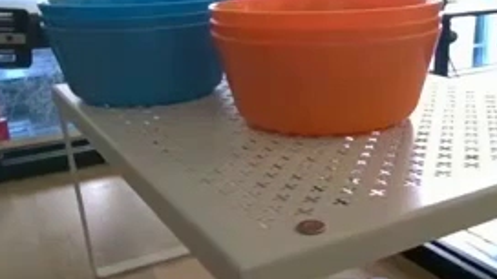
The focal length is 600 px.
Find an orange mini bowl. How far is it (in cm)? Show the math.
Location: (313, 90)
Edge pixels: (231, 88), (424, 80)
Size in pixels = √((424 − 231)² + (88 − 80)²) = 193 px
Actual size ≈ 9.3 cm
Distance from the camera = focal length × actual size / size in pixels = 600 × 9.3 / 193 = 28.9 cm
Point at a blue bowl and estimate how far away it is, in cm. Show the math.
Location: (130, 66)
Edge pixels: (134, 30), (137, 105)
Size in pixels = √((137 − 134)² + (105 − 30)²) = 75 px
Actual size ≈ 4.3 cm
Distance from the camera = focal length × actual size / size in pixels = 600 × 4.3 / 75 = 34.4 cm
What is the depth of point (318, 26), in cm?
24.7
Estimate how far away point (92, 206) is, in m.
0.609
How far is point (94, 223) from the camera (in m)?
0.572
